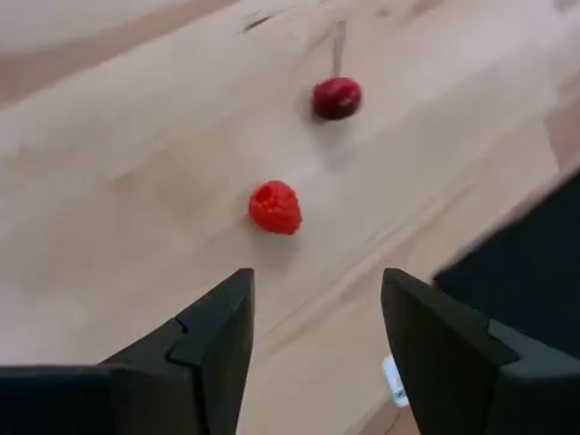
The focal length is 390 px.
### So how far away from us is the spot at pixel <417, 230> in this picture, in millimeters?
About 223 mm

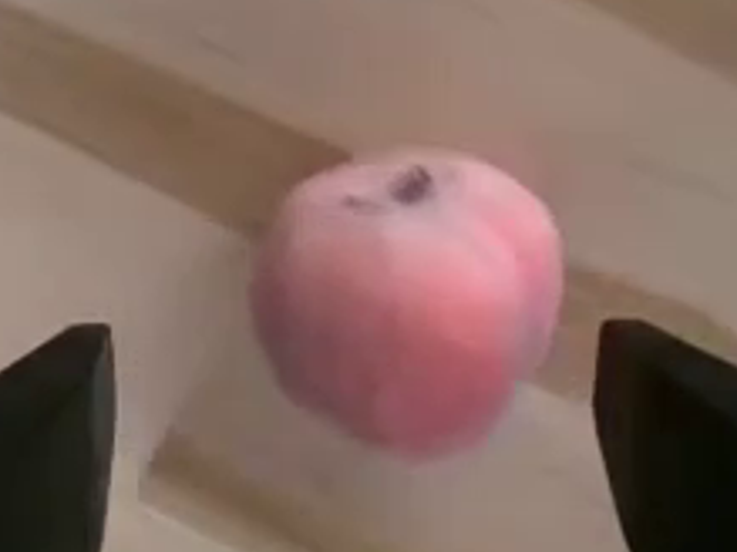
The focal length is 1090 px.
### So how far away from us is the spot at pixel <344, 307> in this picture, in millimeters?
About 112 mm

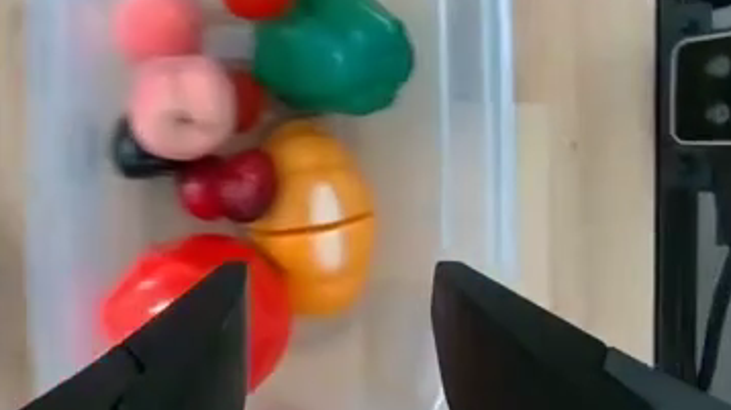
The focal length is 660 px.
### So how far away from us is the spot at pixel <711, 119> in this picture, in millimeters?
About 271 mm

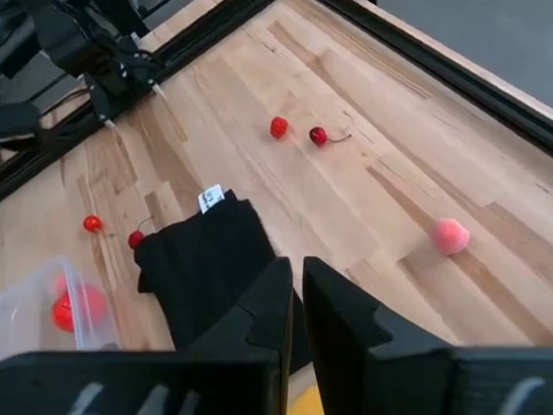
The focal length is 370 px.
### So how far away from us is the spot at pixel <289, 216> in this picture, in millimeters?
About 453 mm

